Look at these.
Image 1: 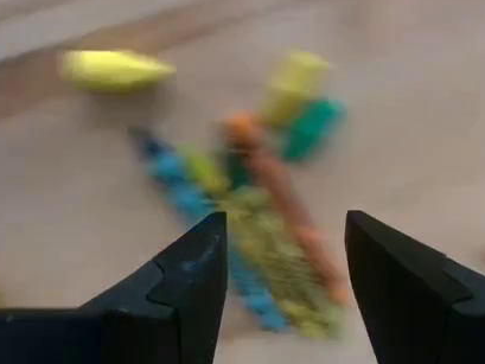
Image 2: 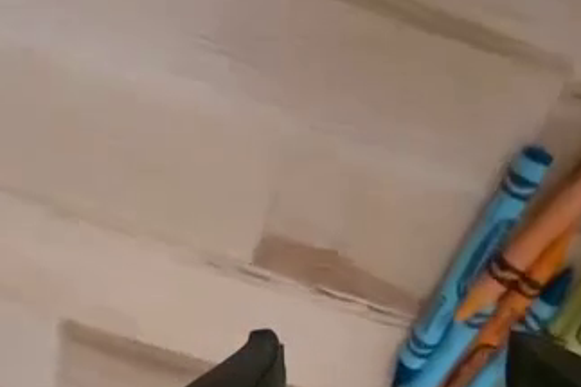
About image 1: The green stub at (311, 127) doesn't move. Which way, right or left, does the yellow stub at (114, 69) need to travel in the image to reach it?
right
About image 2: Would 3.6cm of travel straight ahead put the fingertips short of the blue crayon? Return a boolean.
True
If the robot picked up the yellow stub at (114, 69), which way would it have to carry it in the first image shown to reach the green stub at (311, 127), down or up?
down
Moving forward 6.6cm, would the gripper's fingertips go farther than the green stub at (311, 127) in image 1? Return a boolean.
True
